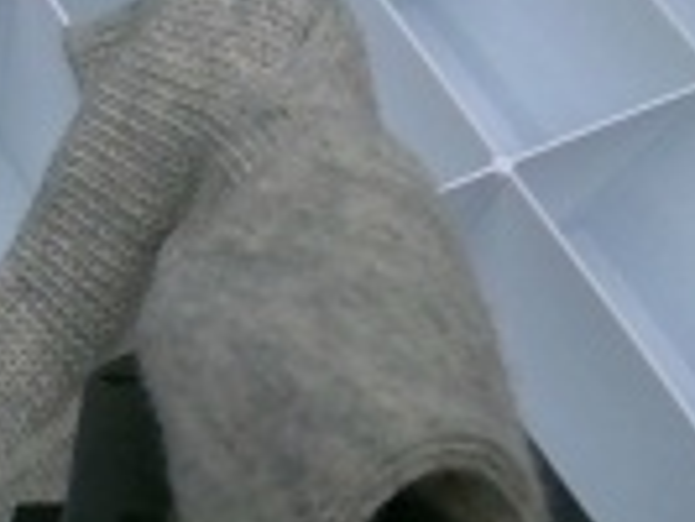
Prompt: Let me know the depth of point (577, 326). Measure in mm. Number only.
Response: 205

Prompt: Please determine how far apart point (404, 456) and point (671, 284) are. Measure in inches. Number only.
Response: 8

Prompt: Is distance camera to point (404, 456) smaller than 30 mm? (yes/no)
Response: No

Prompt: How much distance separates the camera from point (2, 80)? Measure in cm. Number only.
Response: 22

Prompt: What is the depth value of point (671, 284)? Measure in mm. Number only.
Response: 258

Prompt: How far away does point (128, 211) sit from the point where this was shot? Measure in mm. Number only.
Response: 106

